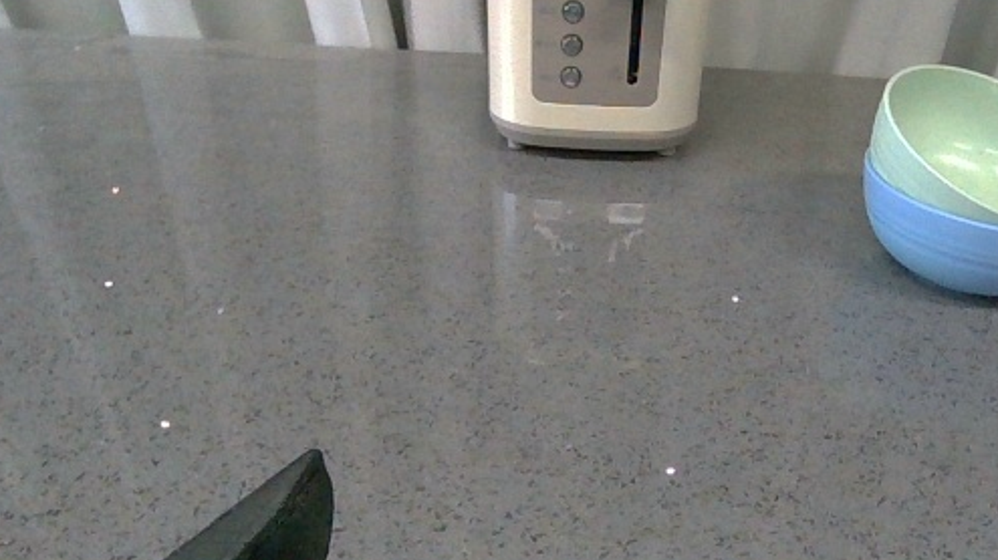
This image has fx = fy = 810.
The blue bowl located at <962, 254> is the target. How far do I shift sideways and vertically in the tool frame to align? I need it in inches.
Shift 6.9 inches right and 4.0 inches down.
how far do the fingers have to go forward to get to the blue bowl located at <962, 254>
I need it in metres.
0.275 metres forward.
